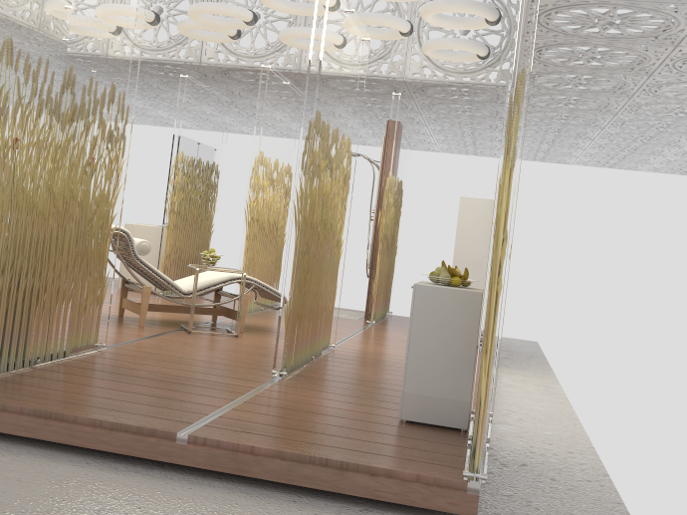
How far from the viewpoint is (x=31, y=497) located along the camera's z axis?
3.27 metres

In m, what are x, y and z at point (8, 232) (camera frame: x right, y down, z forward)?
(-1.72, -0.13, 4.46)

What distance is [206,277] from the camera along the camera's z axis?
785 cm

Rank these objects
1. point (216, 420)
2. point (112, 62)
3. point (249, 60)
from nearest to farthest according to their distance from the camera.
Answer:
point (216, 420) < point (112, 62) < point (249, 60)

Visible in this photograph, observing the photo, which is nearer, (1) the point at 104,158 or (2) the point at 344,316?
(1) the point at 104,158

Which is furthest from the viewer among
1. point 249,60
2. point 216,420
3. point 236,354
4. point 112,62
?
point 249,60

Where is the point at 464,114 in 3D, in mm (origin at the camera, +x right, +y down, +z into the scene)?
(1646, -1957, 12052)

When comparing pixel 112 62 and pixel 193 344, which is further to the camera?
pixel 193 344

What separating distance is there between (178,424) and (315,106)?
7.78ft

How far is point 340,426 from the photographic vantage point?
4.40m

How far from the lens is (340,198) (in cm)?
677

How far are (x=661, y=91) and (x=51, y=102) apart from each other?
262 inches

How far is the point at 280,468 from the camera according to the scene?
3722 millimetres

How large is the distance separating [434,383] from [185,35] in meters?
6.48

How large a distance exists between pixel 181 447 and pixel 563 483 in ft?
6.40

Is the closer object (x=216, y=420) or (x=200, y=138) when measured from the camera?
(x=216, y=420)

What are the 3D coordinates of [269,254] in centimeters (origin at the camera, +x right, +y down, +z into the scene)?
(-84, -3, 991)

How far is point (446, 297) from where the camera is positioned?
4.64 meters

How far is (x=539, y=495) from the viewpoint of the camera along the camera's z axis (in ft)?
13.9

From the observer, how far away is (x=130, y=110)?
5754 mm

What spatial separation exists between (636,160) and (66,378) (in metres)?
12.4

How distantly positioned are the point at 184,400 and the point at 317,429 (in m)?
0.75

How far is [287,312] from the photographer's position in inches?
222
